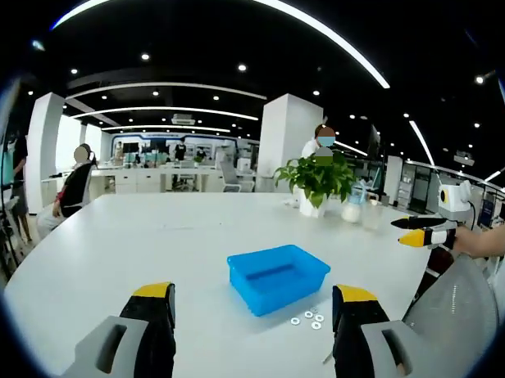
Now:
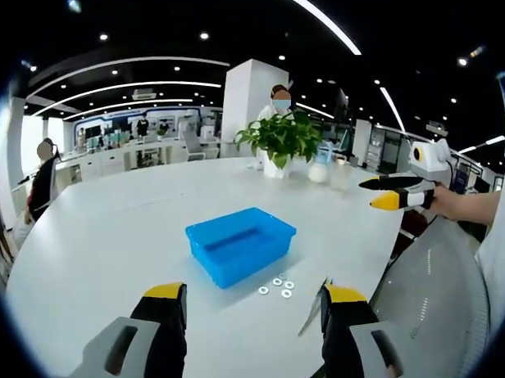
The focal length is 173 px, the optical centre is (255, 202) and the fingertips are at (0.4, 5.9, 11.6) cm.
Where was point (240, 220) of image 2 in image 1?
[278, 255]
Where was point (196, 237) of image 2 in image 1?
[237, 267]
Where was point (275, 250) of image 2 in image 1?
[308, 285]
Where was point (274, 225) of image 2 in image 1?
[309, 262]
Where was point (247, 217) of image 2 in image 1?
[285, 253]
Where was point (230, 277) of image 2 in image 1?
[266, 307]
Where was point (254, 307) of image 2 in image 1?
[286, 336]
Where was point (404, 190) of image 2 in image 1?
[429, 228]
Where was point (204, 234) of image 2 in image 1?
[245, 265]
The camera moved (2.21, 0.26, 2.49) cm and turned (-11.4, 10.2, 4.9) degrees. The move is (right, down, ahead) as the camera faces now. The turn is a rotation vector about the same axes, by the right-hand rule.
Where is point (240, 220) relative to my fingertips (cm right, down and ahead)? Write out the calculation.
Match in image 1: (278, 255)
Lens distortion: too large to triangulate
Estimated depth ≈ 36.3 cm
Right of the camera = (x - centre x) * depth / focal length = (240 - 255) * 36.3 / 173 = -3.1 cm
Down from the camera = (y - centre y) * depth / focal length = (220 - 202) * 36.3 / 173 = 3.8 cm
From the fingertips = (right, down, depth) - fingertips = (-3.1, 3.8, 36.3) - (0.4, 5.9, 11.6) = (-3.5, -2.1, 24.7) cm
Would closing now pinch that exact spot? no
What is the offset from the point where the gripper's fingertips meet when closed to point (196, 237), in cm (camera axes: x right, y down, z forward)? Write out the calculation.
Match in image 1: (237, 267)
Lens distortion: too large to triangulate
Estimated depth ≈ 30.0 cm
Right of the camera ≈ -10.8 cm
Down from the camera ≈ 6.5 cm
From the fingertips = (right, down, depth) - fingertips = (-10.8, 6.5, 30.0) - (0.4, 5.9, 11.6) = (-11.2, 0.6, 18.4) cm
Would closing now pinch that exact spot? no
